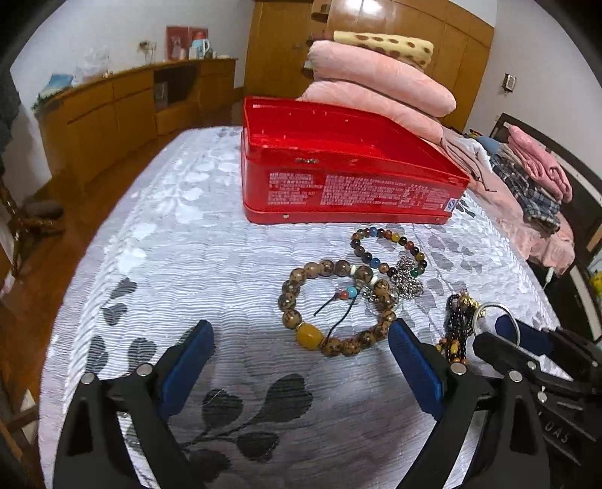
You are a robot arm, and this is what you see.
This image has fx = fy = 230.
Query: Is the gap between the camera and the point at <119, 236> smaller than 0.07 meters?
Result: nope
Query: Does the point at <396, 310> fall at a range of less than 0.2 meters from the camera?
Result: yep
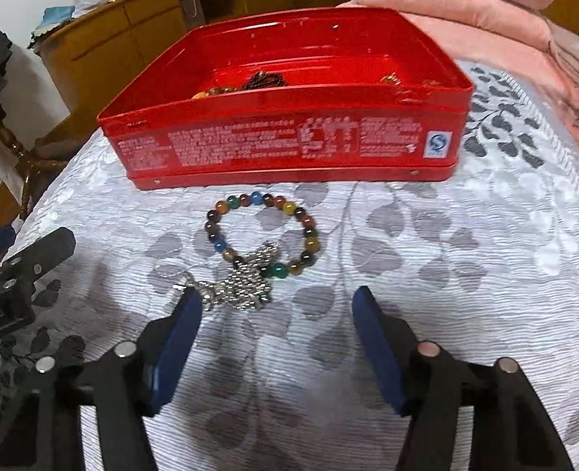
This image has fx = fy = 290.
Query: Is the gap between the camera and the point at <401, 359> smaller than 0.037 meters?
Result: nope
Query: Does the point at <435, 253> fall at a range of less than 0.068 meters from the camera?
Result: nope
